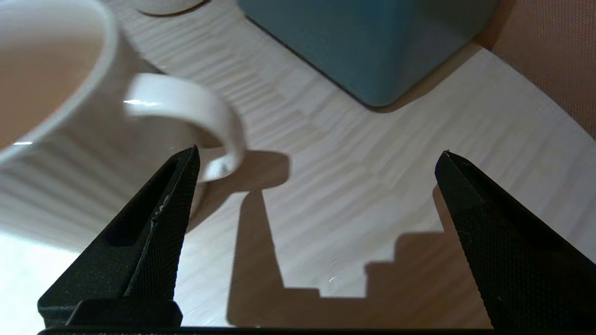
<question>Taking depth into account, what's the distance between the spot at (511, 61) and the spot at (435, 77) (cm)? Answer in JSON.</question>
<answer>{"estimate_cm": 7}</answer>
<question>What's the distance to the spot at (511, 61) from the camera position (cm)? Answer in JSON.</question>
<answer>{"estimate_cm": 21}</answer>
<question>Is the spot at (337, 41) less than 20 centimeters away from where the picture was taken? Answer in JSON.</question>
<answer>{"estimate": true}</answer>
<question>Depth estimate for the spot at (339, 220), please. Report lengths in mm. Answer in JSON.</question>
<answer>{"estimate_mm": 157}</answer>
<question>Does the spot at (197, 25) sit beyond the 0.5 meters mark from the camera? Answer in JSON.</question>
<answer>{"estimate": false}</answer>
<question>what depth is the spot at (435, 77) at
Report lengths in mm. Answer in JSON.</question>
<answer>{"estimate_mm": 193}</answer>
